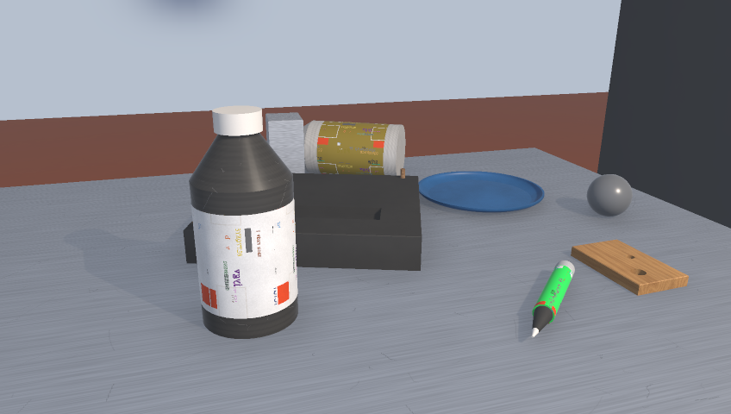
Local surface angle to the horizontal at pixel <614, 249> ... 0°
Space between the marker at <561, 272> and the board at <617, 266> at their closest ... 1.1 in
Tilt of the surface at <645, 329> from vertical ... 90°
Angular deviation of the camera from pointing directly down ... 71°
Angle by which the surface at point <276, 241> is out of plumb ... 0°
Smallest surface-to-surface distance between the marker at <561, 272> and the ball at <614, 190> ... 5.8 in
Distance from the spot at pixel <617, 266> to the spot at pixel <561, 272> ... 2.3 in
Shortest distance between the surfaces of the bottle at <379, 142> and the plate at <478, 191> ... 1.2 in
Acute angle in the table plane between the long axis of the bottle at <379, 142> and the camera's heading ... 77°
